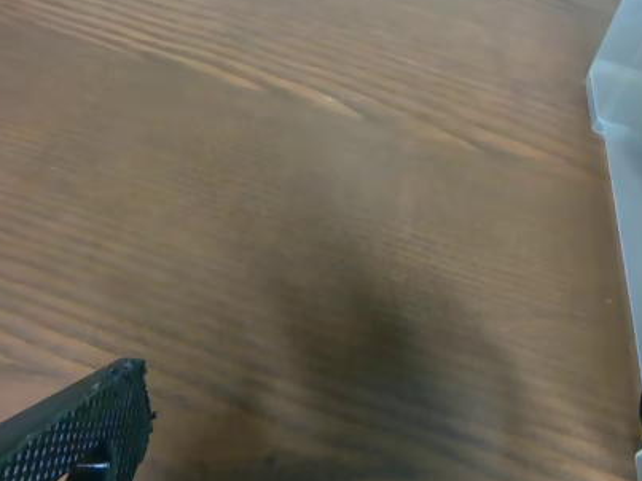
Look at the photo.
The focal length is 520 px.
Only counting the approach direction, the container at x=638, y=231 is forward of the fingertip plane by 19 cm.
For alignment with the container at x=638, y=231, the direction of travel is right.
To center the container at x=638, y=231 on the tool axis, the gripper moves 15 cm to the right and 7 cm down.
